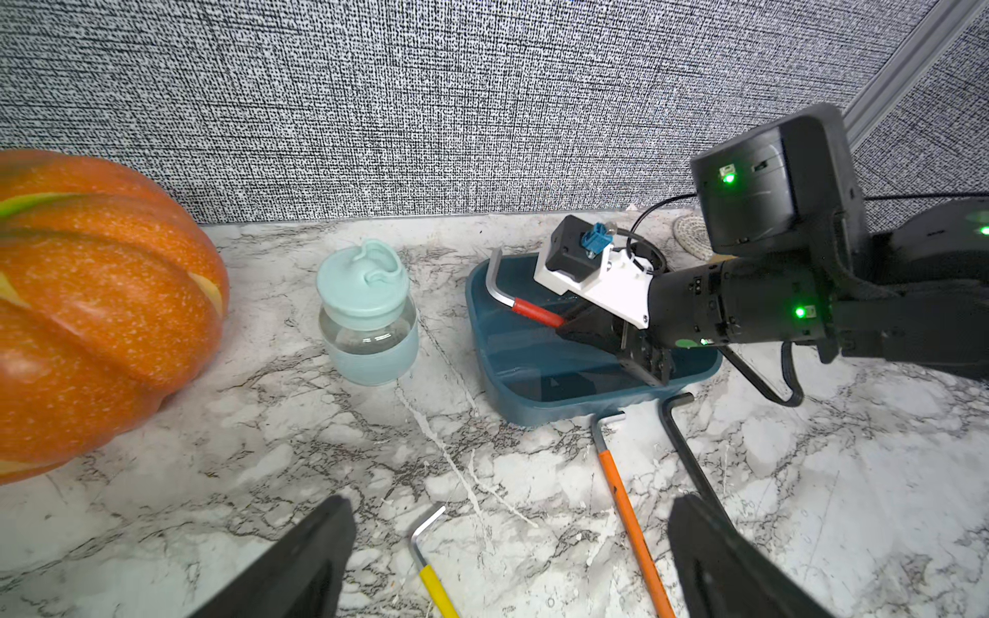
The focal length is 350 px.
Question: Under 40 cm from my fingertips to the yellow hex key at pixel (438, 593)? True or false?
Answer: True

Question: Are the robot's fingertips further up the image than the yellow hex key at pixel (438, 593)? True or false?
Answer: True

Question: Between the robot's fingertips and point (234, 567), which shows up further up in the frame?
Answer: The robot's fingertips

